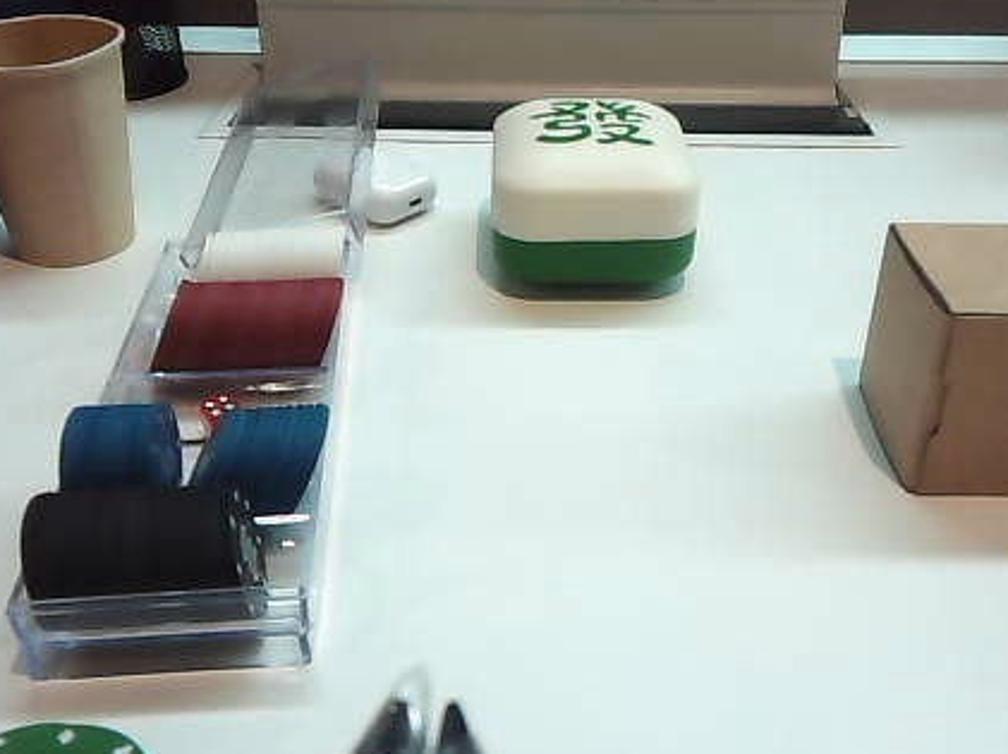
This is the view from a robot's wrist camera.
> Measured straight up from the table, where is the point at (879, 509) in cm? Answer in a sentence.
The point at (879, 509) is 0.0 cm above the table.
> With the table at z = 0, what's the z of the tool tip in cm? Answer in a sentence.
To bring its tips level with the table, the hand must descend 14.8 cm.
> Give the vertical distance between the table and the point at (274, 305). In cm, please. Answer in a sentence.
Relative to the table, the height of the point at (274, 305) is 3.5 cm.
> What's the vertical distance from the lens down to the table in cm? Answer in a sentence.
The lens's height over the table is 22.9 cm.
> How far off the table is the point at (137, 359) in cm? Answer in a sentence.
Measured up from the table, the point at (137, 359) is at 1.5 cm.
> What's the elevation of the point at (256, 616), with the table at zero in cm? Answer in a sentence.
Relative to the table, the height of the point at (256, 616) is 1.7 cm.
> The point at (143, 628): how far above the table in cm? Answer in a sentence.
The point at (143, 628) is 1.5 cm above the table.
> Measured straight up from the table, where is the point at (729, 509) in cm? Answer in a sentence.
Measured up from the table, the point at (729, 509) is at 0.0 cm.
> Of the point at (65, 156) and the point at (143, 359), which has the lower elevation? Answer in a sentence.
Of the point at (65, 156) and the point at (143, 359), the point at (143, 359) is lower.
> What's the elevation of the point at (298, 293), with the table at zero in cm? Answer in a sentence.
The point at (298, 293) is 3.6 cm above the table.
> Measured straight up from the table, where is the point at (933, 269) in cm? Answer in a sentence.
The point at (933, 269) is 6.7 cm above the table.
